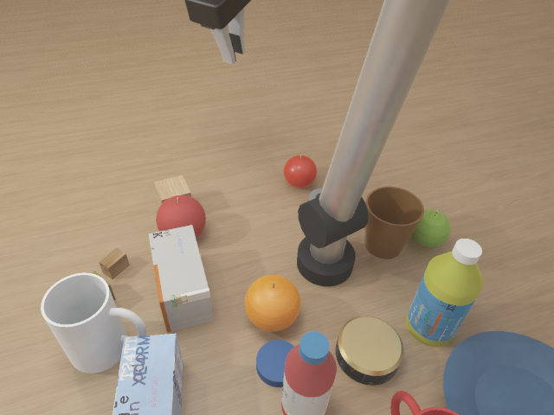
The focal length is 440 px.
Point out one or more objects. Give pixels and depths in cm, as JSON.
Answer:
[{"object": "cup", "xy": [394, 212], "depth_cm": 73.1}, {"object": "bottle", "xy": [446, 294], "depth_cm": 53.1}, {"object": "box", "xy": [180, 278], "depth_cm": 58.7}, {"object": "cap", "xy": [273, 361], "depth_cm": 56.7}]

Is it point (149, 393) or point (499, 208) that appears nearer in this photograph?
point (149, 393)

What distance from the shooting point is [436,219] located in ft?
2.32

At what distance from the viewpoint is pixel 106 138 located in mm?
934

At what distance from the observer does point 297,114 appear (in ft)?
3.37

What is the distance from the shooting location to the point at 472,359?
583mm

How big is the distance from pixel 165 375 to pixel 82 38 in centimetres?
114.1

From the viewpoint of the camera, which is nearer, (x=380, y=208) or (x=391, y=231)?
(x=391, y=231)

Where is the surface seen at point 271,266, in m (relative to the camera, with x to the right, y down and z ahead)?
(-0.009, 0.094, 0.699)

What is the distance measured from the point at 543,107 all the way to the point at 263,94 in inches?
27.15

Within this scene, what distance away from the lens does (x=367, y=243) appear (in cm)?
72.0

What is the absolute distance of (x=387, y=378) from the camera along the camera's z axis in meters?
0.56

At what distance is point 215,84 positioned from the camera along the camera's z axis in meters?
1.12

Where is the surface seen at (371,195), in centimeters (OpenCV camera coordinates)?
(15.0, -1.9, 69.9)

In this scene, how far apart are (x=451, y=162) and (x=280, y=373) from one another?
0.59 meters

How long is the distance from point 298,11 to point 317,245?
1.14 meters

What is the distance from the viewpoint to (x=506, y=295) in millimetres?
674
